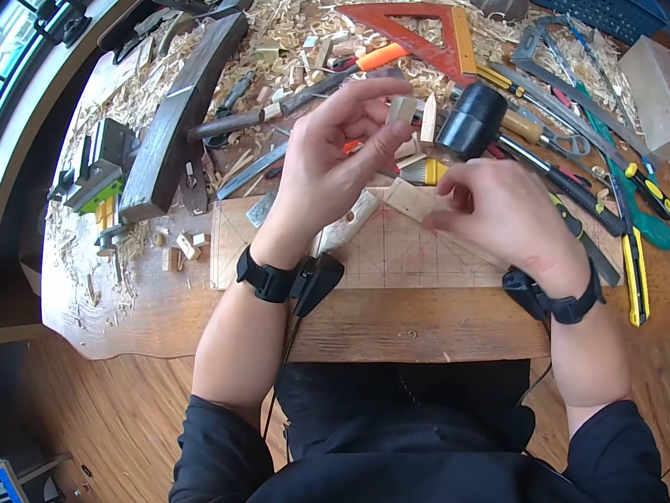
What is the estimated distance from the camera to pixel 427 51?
34.0 centimetres

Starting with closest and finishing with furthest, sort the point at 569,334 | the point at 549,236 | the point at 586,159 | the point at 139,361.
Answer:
the point at 549,236, the point at 569,334, the point at 586,159, the point at 139,361

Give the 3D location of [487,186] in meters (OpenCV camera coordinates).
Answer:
(0.124, -0.057, 0.233)

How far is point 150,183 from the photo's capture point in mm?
281

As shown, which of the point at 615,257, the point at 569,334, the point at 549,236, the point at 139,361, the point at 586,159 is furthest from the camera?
the point at 139,361

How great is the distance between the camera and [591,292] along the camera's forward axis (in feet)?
0.656

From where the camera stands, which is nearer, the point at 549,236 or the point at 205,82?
the point at 549,236

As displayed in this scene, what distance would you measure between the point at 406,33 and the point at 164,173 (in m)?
0.353

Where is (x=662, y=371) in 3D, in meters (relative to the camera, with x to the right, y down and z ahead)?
(1.634, 0.567, 0.800)

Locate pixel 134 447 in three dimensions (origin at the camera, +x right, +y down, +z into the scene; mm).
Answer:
(-1319, 1104, 1324)

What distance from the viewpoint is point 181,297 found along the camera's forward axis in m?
0.403

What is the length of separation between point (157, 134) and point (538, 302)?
465 millimetres

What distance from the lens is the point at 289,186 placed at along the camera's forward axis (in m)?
0.234

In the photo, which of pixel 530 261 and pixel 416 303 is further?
pixel 416 303

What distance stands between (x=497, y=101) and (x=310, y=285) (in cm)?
28.0

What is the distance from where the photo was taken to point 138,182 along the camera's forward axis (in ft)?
0.947

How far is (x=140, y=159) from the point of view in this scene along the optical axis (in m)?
0.304

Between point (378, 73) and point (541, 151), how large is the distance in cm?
24.3

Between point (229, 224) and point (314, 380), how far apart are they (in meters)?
0.325

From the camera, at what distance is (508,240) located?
224 mm

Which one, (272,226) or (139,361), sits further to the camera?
(139,361)

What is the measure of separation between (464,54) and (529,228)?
268mm

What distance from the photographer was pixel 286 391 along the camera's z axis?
1.853 feet
